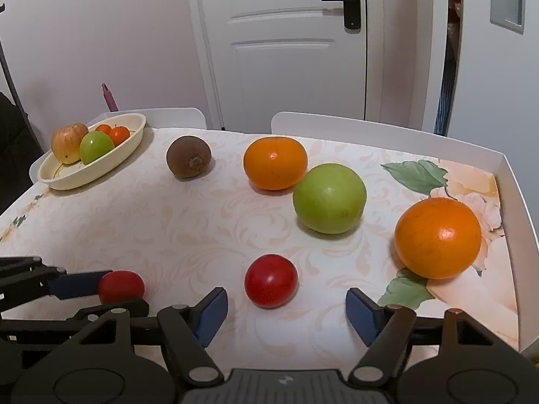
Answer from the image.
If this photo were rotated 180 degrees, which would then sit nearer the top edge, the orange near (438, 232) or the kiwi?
The orange
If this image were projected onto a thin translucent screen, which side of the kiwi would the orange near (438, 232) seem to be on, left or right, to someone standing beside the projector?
Right
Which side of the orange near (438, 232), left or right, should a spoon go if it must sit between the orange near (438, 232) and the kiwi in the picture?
Left
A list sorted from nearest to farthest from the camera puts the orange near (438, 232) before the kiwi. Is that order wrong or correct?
Correct
